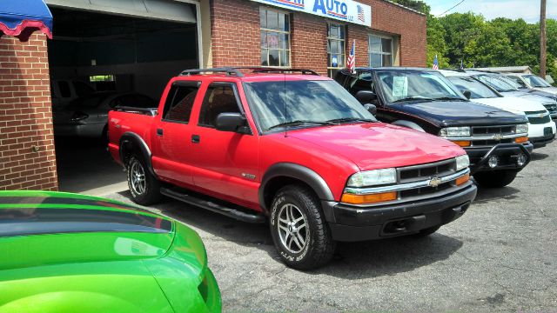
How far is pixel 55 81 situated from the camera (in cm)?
1504

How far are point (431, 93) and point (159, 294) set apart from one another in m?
6.82

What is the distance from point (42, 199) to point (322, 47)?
42.3 feet

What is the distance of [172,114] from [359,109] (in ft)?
7.68

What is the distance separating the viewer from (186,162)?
5902 mm

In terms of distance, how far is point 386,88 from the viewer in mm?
7871

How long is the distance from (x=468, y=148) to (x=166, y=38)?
622 inches

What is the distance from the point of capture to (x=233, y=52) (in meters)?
11.5

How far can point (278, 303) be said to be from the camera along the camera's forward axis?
12.9 feet

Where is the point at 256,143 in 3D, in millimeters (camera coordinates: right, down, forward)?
(-217, -123, 4895)

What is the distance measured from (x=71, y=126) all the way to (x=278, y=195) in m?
10.3

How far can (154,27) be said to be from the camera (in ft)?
63.8

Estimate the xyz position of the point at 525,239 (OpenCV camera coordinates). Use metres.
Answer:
(2.63, 0.89, 5.33)

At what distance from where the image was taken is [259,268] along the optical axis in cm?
467

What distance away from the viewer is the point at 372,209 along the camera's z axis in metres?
4.05

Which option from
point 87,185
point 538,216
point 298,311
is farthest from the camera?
point 87,185

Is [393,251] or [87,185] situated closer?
[393,251]

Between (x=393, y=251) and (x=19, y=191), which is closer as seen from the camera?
(x=19, y=191)

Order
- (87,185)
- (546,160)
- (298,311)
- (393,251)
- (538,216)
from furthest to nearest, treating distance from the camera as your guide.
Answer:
(546,160)
(87,185)
(538,216)
(393,251)
(298,311)

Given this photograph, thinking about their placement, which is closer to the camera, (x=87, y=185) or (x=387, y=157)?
(x=387, y=157)

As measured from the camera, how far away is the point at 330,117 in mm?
5316

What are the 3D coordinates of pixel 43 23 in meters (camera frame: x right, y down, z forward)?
(-2.68, -1.51, 5.69)

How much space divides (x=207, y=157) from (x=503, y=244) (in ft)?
10.7
